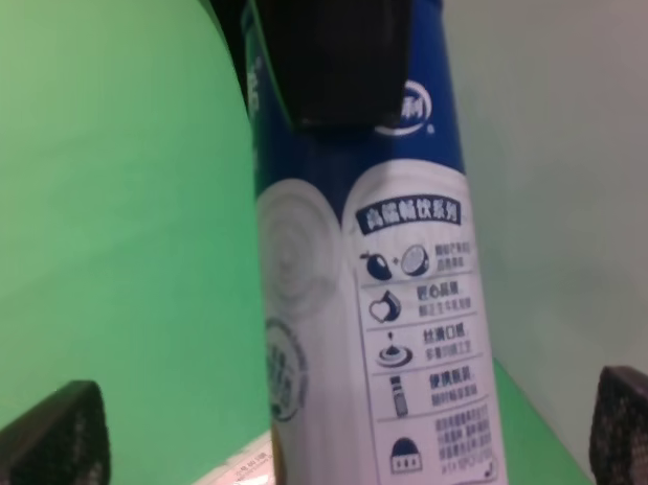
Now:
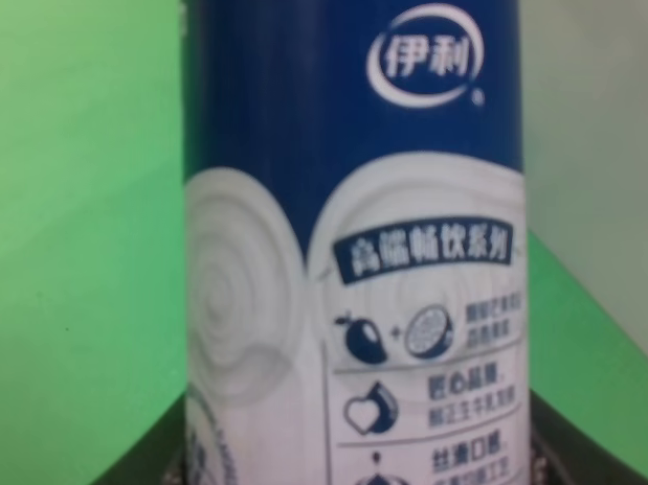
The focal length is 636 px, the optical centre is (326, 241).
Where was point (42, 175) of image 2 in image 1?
[52, 225]
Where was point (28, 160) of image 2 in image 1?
[42, 212]
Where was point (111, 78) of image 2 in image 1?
[119, 150]
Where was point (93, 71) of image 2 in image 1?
[104, 143]
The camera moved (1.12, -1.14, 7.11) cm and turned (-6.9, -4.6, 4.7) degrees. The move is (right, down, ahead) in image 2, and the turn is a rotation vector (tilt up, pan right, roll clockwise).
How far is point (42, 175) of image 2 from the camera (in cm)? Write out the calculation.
Same point in image 1: (52, 225)
Lens distortion: small
With the camera's turn undone = (52, 225) rotated by (6.9, 4.6, -4.7) degrees = (105, 170)
Disparity in x = 105 - 42 = 63 px
Pixels from centre = 105 - 326 = -221 px
Depth = (focal length · move right - pixels from centre · move ahead) / disparity = (636 · 1.12 - (-221) · 7.11) / 63 = (712.32 - (-1571.31)) / 63 = 2283.63 / 63 = 36.2 cm
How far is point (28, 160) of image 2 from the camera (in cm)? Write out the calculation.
Same point in image 1: (42, 212)
Lens distortion: small
With the camera's turn undone = (42, 212) rotated by (6.9, 4.6, -4.7) degrees = (94, 158)
Disparity in x = 94 - 28 = 66 px
Pixels from centre = 94 - 326 = -232 px
Depth = (focal length · move right - pixels from centre · move ahead) / disparity = (636 · 1.12 - (-232) · 7.11) / 66 = (712.32 - (-1649.52)) / 66 = 2361.84 / 66 = 35.8 cm
